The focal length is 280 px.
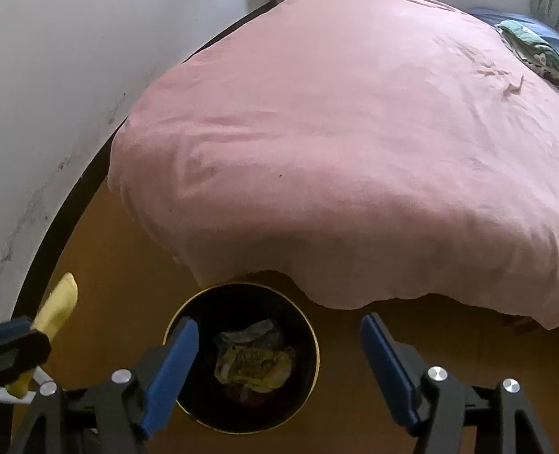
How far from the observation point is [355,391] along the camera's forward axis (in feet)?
1.764

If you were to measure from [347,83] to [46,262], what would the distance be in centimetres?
107.2

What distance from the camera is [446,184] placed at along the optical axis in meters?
0.295

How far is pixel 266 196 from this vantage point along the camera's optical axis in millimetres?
304

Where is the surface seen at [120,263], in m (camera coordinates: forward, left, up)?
(0.747, 0.495, -0.104)

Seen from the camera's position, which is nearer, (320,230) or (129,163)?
(320,230)

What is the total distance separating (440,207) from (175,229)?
1.092 feet

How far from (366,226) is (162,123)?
13.07 inches

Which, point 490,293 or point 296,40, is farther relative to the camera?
point 296,40

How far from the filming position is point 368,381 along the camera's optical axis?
21.54 inches

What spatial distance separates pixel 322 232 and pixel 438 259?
152 mm

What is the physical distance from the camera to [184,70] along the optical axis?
0.469m

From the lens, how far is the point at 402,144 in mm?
349

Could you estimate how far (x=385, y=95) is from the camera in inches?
16.94

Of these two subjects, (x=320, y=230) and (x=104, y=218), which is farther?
(x=104, y=218)

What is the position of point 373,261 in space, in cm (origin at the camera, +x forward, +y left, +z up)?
(31.1, -11.1, -4.0)

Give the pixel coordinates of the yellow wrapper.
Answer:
(254, 363)

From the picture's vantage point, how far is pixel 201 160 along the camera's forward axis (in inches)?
13.31
